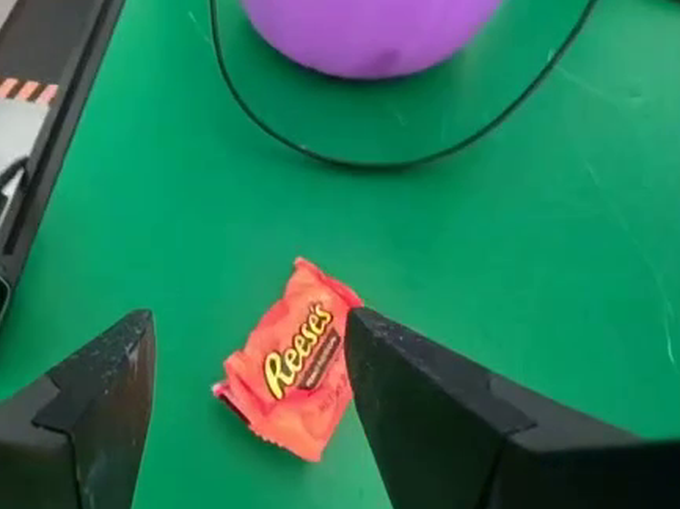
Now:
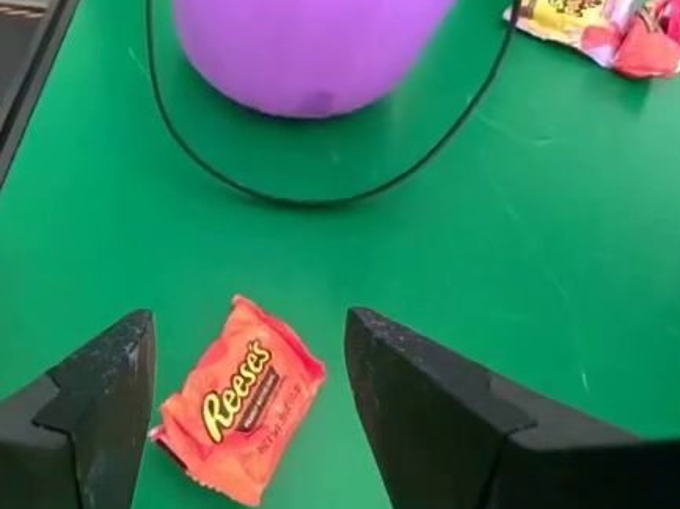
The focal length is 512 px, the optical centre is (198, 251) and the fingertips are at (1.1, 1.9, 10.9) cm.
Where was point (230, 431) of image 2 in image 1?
[291, 389]
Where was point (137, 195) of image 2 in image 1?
[197, 158]
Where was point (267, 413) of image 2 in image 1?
[329, 373]
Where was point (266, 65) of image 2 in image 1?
[330, 23]
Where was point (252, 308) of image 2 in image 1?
[313, 271]
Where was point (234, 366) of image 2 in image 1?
[296, 327]
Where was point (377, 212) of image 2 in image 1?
[446, 175]
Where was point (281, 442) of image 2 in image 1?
[343, 401]
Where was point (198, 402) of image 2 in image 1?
[260, 361]
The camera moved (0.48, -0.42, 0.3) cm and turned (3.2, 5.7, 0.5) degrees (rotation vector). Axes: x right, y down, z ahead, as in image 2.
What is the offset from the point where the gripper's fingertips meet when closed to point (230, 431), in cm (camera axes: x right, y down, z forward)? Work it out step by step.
Same point in image 1: (291, 389)
Lens distortion: small
With the camera's turn undone = (291, 389) rotated by (-3.2, -5.7, -0.5) degrees = (242, 418)
Shift in y = 418 - 431 = -13 px
Pixels from centre = 418 - 251 = 167 px
Depth = (focal length * move down - pixels from centre * move ahead) / shift = (512 * (-0.42) - 167 * 0.3) / (-13) = (-215.04 - 50.1) / (-13) = -265.14 / (-13) = 20.4 cm
Right of the camera = (x - centre x) * depth / focal length = (230 - 198) * 20.4 / 512 = 1.3 cm
Down from the camera = (y - centre y) * depth / focal length = (431 - 251) * 20.4 / 512 = 7.2 cm
From the fingertips = (right, down, depth) - fingertips = (1.3, 7.2, 20.4) - (1.1, 1.9, 10.9) = (0.2, 5.3, 9.5) cm
Between the fingers? no
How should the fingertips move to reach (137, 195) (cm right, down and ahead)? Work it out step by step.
Same point in image 1: (197, 158)
Lens distortion: small
With the camera's turn undone = (197, 158) rotated by (-3.2, -5.7, -0.5) degrees = (145, 187)
Shift in x = 145 - 137 = 8 px, too small to triangulate
Depth by eye ≈ 27.7 cm
Right of the camera = (x - centre x) * depth / focal length = (137 - 198) * 27.7 / 512 = -3.3 cm
Down from the camera = (y - centre y) * depth / focal length = (195 - 251) * 27.7 / 512 = -3.0 cm
From the fingertips = (right, down, depth) - fingertips = (-3.3, -3.0, 27.7) - (1.1, 1.9, 10.9) = (-4.4, -4.9, 16.8) cm
Between the fingers? no
